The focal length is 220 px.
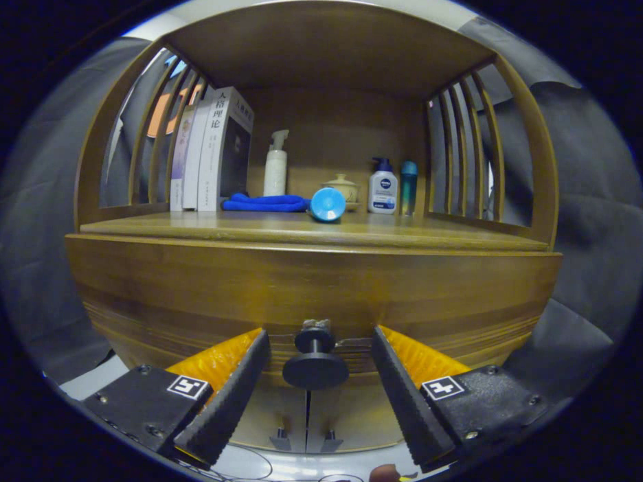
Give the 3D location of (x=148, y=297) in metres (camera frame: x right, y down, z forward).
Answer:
(-0.148, 0.054, 0.138)

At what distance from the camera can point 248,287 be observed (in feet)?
0.450

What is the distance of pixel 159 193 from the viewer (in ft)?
1.031

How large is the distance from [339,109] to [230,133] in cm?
26.5

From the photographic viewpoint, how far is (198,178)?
323 mm

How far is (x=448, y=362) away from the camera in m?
0.085

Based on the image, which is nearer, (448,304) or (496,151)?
(448,304)

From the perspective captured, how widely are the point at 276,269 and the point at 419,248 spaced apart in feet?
0.310

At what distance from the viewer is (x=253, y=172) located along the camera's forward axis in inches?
18.21

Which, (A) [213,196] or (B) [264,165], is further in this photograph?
(B) [264,165]

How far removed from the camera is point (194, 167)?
1.042ft

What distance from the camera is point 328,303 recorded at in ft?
0.465

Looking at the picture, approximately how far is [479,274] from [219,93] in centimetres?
49.0

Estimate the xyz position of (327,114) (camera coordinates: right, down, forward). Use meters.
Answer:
(0.013, -0.343, 0.440)

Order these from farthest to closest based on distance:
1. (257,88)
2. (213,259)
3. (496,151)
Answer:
(257,88) > (496,151) > (213,259)

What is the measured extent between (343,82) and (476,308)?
547 millimetres

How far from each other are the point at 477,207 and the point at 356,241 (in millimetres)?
296

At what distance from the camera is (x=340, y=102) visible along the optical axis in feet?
1.417

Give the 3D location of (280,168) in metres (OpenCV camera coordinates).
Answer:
(-0.083, -0.169, 0.423)

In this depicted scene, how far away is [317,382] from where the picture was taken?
107 mm

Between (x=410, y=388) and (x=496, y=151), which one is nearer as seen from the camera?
(x=410, y=388)

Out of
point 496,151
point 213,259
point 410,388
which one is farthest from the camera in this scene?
point 496,151

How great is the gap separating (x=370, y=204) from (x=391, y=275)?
330 millimetres
